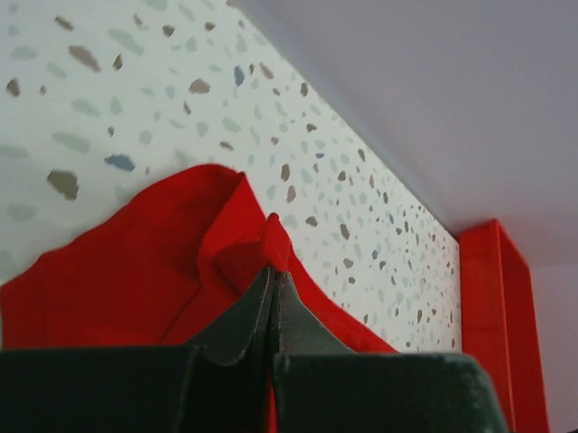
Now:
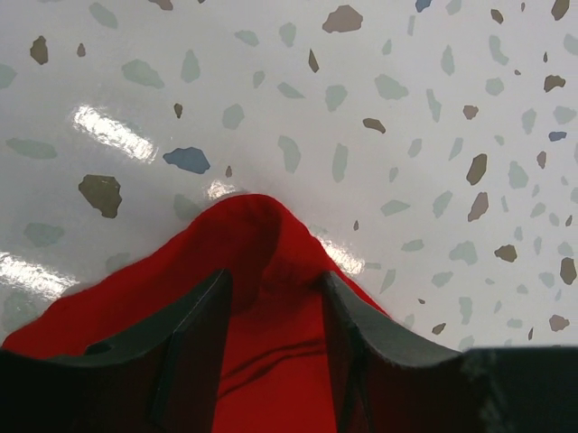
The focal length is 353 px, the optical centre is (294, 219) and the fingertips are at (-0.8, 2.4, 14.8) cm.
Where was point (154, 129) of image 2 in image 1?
[96, 143]
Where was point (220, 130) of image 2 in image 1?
[139, 144]
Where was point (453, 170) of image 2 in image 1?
[273, 173]
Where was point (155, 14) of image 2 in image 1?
[90, 73]
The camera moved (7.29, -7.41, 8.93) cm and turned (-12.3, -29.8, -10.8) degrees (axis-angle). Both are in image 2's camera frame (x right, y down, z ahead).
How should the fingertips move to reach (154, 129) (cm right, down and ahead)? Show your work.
In image 1: (96, 143)
Lens distortion: small
With the camera's turn undone = (96, 143) rotated by (12.3, 29.8, 10.8) degrees = (314, 55)
Parallax in x = 314 - 154 = 160 px
Pixels from centre = 314 - 294 = 20 px
Depth = (focal length · move right - pixels from centre · move ahead) / parallax = (353 · 7.29 - 20 · 8.93) / 160 = (2573.37 - 178.6) / 160 = 2394.77 / 160 = 15.0 cm
Right of the camera = (x - centre x) · depth / focal length = (154 - 294) · 15.0 / 353 = -5.9 cm
Down from the camera = (y - centre y) · depth / focal length = (129 - 219) · 15.0 / 353 = -3.8 cm
From the fingertips = (right, down, depth) - fingertips = (-5.9, -3.8, 15.0) - (-0.8, 2.4, 14.8) = (-5.1, -6.2, 0.2) cm
Is that point where the fingertips would close? no
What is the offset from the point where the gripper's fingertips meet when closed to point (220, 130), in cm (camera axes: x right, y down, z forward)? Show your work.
In image 1: (139, 144)
Lens distortion: small
With the camera's turn undone = (139, 144) rotated by (12.3, 29.8, 10.8) degrees = (351, 56)
Parallax in x = 351 - 220 = 131 px
Pixels from centre = 351 - 294 = 57 px
Depth = (focal length · move right - pixels from centre · move ahead) / parallax = (353 · 7.29 - 57 · 8.93) / 131 = (2573.37 - 509.01) / 131 = 2064.36 / 131 = 15.8 cm
Right of the camera = (x - centre x) · depth / focal length = (220 - 294) · 15.8 / 353 = -3.3 cm
Down from the camera = (y - centre y) · depth / focal length = (130 - 219) · 15.8 / 353 = -4.0 cm
From the fingertips = (right, down, depth) - fingertips = (-3.3, -4.0, 15.8) - (-0.8, 2.4, 14.8) = (-2.5, -6.4, 1.0) cm
Is that point where the fingertips would close? no
